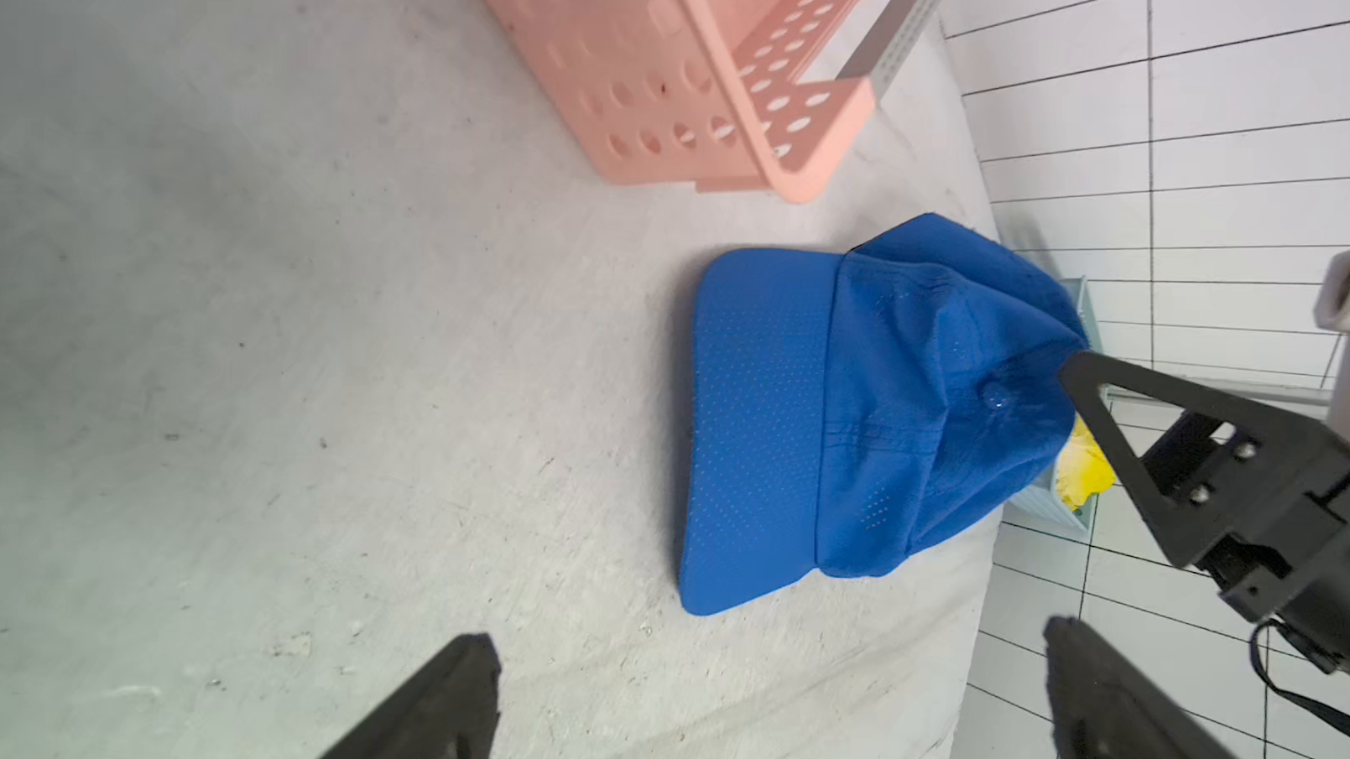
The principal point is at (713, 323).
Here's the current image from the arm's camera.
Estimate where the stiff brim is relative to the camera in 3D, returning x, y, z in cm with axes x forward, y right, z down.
(25.4, 1.1, -1.1)
